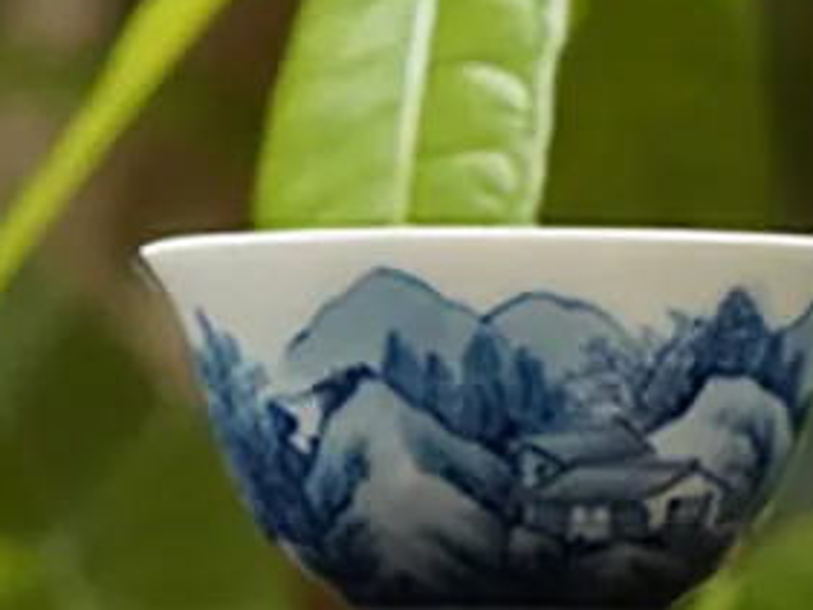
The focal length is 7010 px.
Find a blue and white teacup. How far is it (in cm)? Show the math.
Pixel: (507, 414)
Edges: (212, 414), (808, 414)
Span in pixels = 808 − 212 = 596 px
True span ≈ 5.7 cm
Distance from the camera = focal length × true span ÷ span in pixels = 7010 × 5.7 ÷ 596 = 67.0 cm
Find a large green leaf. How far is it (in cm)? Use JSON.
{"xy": [36, 539], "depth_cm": 90.0}
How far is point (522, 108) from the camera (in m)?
0.709
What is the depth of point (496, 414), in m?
0.670
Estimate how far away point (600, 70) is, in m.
0.789
